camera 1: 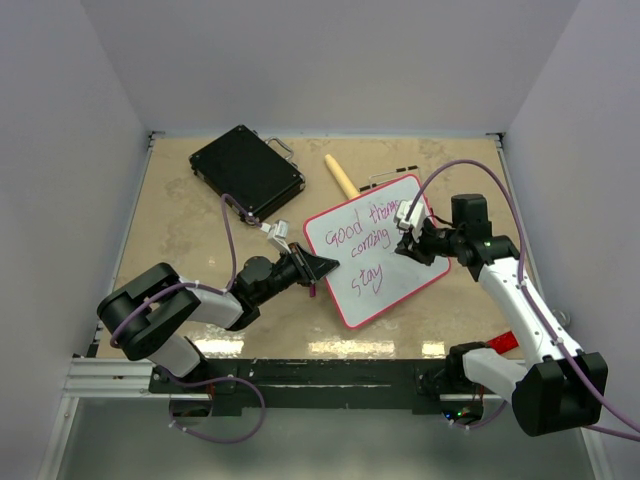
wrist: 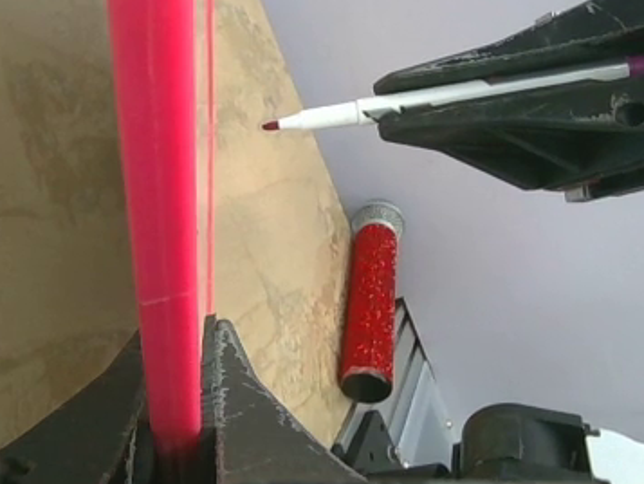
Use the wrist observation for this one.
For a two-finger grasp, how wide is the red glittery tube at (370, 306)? about 3.9 cm
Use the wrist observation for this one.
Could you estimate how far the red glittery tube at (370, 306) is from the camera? about 58.2 cm
